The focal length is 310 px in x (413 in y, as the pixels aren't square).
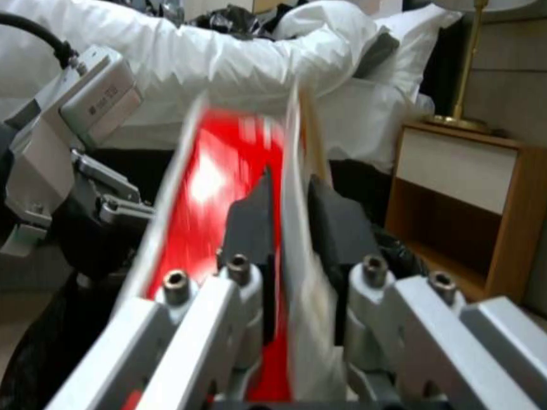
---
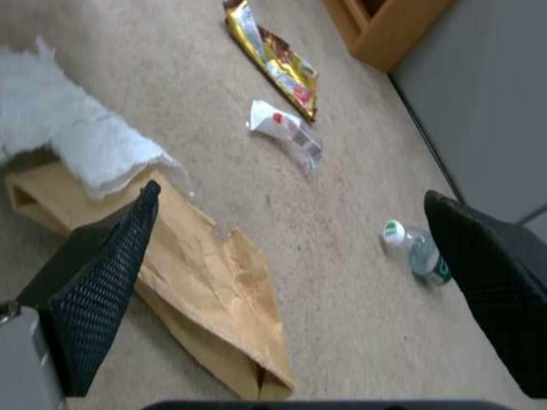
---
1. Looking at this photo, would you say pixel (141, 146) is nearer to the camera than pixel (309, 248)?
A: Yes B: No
A
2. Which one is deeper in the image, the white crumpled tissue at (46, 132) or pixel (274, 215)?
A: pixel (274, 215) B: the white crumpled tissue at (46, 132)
A
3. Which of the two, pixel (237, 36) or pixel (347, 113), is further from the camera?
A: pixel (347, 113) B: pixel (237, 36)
A
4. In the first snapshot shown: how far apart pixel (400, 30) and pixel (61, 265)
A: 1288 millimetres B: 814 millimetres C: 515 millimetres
A
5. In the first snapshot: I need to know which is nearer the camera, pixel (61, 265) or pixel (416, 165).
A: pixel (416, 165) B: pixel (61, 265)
B
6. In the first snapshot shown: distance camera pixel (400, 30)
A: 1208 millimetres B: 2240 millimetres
A
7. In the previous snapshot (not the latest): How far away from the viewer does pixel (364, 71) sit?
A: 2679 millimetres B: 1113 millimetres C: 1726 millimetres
B
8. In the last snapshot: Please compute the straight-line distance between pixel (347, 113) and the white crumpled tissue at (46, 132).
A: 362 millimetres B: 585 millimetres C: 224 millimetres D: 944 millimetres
B
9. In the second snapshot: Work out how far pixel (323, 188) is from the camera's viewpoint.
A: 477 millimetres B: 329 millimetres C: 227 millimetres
A
